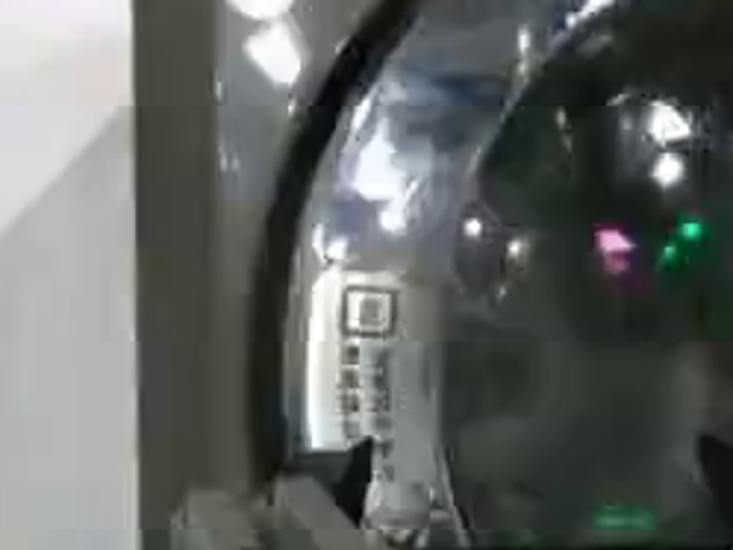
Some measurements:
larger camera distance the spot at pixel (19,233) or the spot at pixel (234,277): The spot at pixel (19,233)
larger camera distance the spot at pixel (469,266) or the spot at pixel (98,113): The spot at pixel (98,113)
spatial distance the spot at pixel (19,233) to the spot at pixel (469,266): 90.9 cm
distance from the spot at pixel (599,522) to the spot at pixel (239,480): 18.9 cm
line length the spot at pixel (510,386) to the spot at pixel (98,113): 92.6 cm
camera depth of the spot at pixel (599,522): 51.5 cm
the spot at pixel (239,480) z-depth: 48.8 cm
